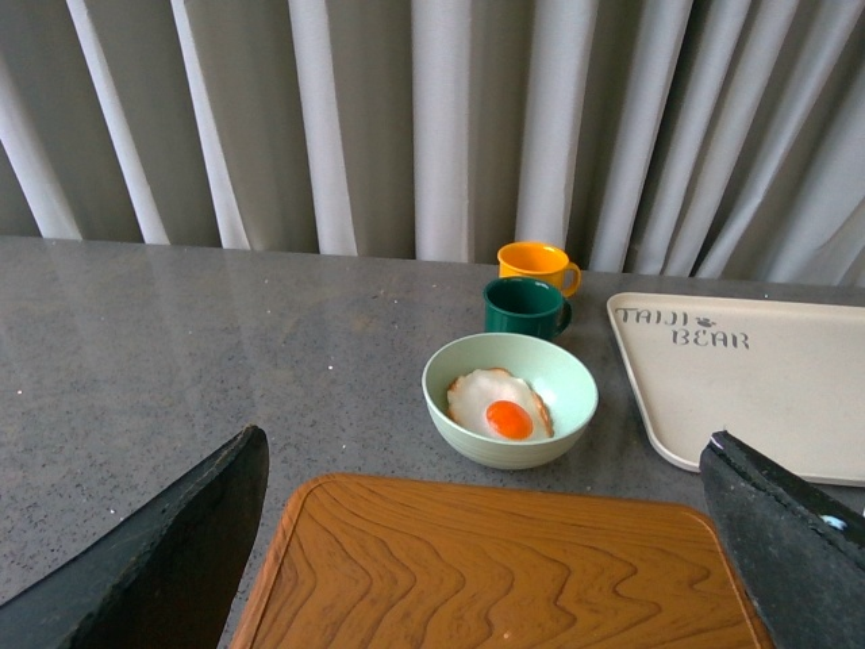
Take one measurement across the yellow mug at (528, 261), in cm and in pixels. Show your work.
Actual size ≈ 9.9 cm
Opposite edges: (499, 253), (581, 277)
Apparent size = √((581 − 499)² + (277 − 253)²) = 85 px
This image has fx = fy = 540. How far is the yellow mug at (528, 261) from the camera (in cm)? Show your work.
Distance = focal length × actual size / apparent size = 540 × 9.9 / 85 = 62.9 cm
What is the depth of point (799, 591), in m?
0.076
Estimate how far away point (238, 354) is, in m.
0.528
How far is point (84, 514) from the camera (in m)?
0.367
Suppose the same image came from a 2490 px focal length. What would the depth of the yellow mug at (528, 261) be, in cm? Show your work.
Distance = focal length × actual size / apparent size = 2490 × 9.9 / 85 = 290.0 cm
